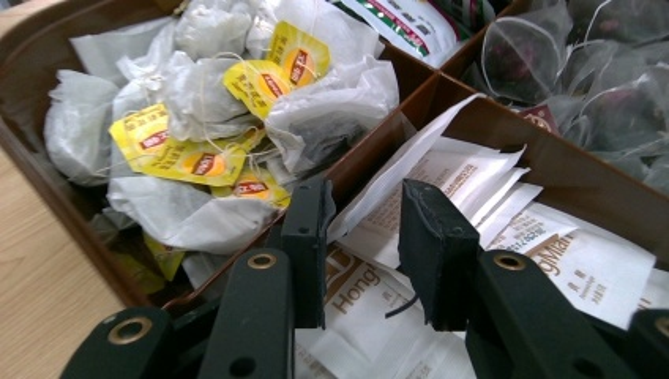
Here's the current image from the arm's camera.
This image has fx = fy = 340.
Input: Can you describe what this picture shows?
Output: A black gripper reaches over a brown divided container holding tea bags with yellow tags, white printed sachets and other packets.
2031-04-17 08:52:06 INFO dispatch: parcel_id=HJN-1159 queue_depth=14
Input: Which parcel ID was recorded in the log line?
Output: The recorded parcel ID was HJN-1159.
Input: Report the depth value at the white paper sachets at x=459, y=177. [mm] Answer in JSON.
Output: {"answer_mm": 126}
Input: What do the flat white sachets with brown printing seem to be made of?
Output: Paper
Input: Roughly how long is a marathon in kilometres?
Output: About 42 kilometres
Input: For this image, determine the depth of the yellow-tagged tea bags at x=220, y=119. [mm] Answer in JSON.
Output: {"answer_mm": 129}
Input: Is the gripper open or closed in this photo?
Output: Open
